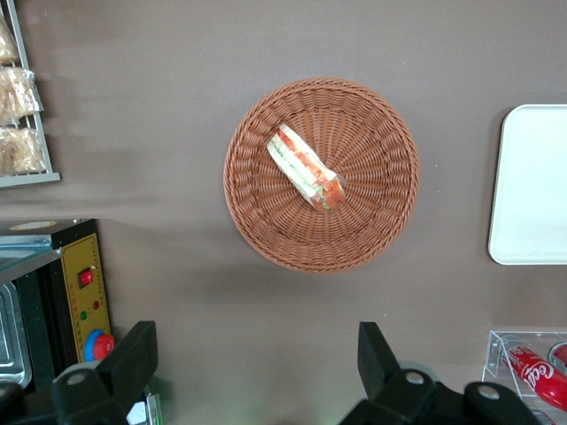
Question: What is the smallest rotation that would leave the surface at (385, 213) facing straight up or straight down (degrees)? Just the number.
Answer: 54

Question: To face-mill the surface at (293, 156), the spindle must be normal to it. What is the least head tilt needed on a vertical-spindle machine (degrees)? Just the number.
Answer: 50

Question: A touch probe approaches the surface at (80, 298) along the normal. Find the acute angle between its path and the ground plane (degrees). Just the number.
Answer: 0

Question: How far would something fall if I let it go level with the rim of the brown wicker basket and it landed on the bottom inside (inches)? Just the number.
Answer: 2

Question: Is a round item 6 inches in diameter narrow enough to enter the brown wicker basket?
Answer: yep

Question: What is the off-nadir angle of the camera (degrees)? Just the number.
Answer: 10

